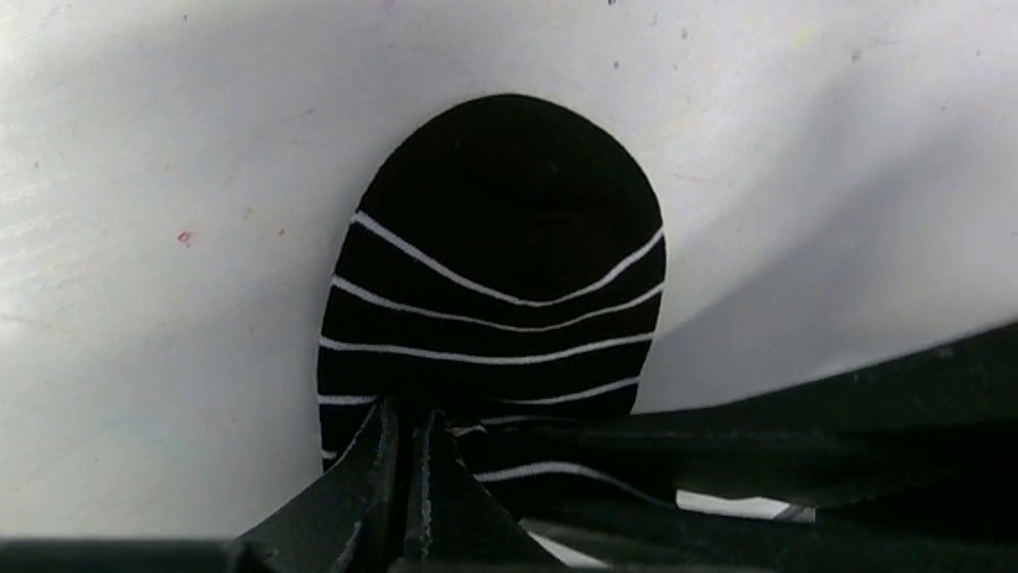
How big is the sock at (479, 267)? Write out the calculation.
Real size ≈ 7.0 cm
Edges: (451, 108), (506, 417)
Size in the image = √((506 - 451)² + (417 - 108)²) = 314 px
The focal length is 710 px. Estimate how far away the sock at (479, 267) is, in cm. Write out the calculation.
Depth = focal length × real size / size in the image = 710 × 7.0 / 314 = 15.8 cm
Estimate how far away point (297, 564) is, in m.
0.070
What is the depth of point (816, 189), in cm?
19.3
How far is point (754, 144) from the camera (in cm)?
17.9
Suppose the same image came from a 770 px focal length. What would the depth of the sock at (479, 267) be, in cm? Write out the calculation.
Depth = focal length × real size / size in the image = 770 × 7.0 / 314 = 17.2 cm
